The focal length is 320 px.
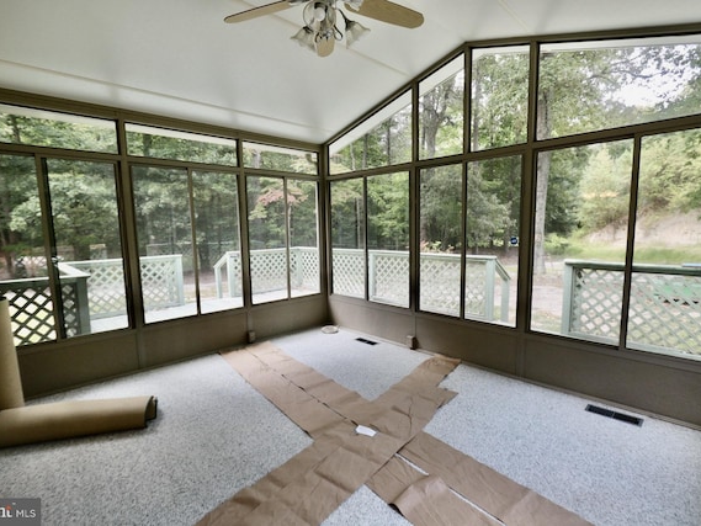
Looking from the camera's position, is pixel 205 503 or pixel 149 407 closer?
pixel 205 503

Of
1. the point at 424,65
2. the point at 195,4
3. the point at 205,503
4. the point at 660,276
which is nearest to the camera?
the point at 205,503

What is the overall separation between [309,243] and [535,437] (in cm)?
377

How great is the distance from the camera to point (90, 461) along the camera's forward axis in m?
2.18

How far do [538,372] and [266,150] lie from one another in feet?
13.7

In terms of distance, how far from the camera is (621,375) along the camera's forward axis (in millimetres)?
2708

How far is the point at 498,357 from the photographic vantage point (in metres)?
3.38

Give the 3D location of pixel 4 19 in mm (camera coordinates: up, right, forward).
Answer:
(1596, -2264, 2108)

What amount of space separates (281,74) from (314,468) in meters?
3.40

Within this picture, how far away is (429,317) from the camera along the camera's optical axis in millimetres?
3927

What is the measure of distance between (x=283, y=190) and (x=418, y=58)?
2363 millimetres

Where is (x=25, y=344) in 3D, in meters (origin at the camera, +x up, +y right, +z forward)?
(-0.75, -3.02, 2.99)

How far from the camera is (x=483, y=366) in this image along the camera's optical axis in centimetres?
348

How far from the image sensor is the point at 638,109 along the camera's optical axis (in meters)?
2.60

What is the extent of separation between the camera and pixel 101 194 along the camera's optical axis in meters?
3.32

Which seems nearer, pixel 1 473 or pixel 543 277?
pixel 1 473

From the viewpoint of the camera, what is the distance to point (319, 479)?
1.96 m

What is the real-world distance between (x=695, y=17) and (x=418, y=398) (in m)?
3.53

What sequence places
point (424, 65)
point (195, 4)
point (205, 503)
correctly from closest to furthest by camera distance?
point (205, 503)
point (195, 4)
point (424, 65)

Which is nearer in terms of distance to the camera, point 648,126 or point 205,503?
point 205,503

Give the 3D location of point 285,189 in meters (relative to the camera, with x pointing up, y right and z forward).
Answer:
(1.07, -0.94, 4.65)

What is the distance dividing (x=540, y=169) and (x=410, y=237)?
1.54 meters

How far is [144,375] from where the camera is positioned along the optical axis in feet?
11.4
